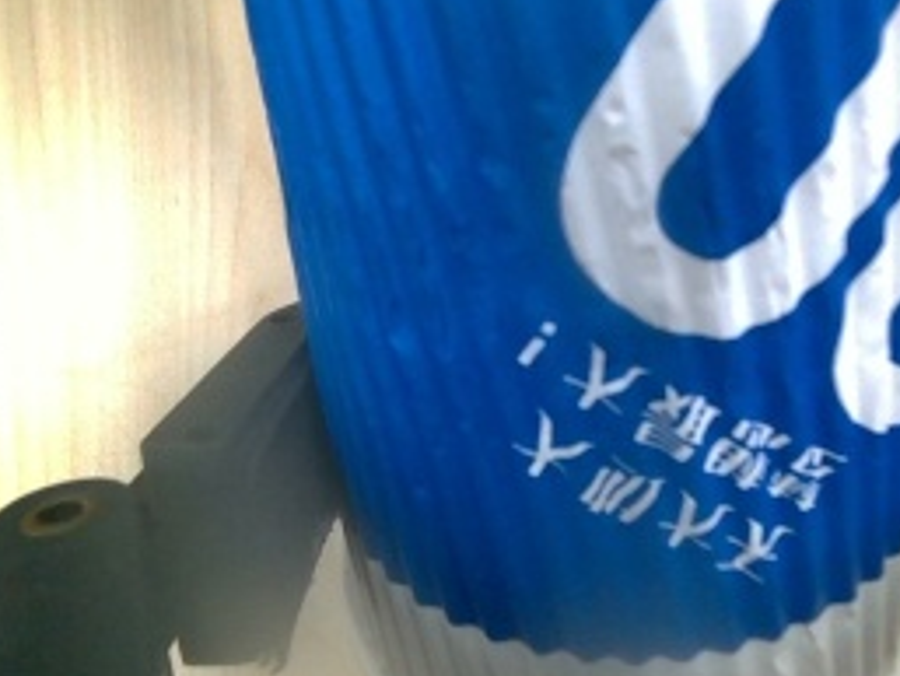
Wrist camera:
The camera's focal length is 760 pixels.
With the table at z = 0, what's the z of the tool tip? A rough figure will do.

75mm

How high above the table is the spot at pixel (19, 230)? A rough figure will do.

0mm

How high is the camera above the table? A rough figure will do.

186mm

